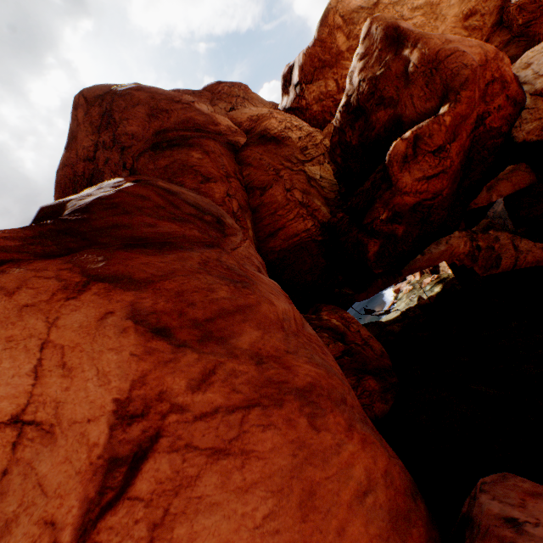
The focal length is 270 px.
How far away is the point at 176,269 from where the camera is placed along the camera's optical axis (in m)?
8.09

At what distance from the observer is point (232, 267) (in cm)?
991

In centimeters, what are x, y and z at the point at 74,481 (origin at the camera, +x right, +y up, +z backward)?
(-369, -393, -508)

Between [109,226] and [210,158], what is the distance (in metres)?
11.2

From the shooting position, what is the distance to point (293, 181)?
20938mm

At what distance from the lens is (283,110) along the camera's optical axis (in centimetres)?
3359

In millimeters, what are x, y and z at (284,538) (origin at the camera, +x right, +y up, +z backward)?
(246, -4987, -5074)

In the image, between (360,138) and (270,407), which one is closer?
(270,407)

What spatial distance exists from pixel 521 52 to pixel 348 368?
99.7 ft

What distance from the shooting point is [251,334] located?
773cm

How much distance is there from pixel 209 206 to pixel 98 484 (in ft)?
35.3

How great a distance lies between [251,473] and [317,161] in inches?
925

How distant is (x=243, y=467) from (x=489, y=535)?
16.9 ft

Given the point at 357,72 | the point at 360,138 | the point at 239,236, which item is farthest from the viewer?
the point at 360,138

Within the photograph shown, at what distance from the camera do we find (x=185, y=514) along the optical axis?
494 centimetres

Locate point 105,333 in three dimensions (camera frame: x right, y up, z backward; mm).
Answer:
(-3847, -1446, -6297)

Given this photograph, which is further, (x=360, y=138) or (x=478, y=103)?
(x=360, y=138)

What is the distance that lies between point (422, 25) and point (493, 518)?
107 feet

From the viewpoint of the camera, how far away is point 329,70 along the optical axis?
28.1 meters

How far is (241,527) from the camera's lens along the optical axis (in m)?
5.00

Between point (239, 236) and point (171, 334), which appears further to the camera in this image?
point (239, 236)

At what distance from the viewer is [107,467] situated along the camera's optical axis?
206 inches

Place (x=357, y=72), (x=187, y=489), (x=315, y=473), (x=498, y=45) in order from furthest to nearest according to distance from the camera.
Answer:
1. (x=498, y=45)
2. (x=357, y=72)
3. (x=315, y=473)
4. (x=187, y=489)
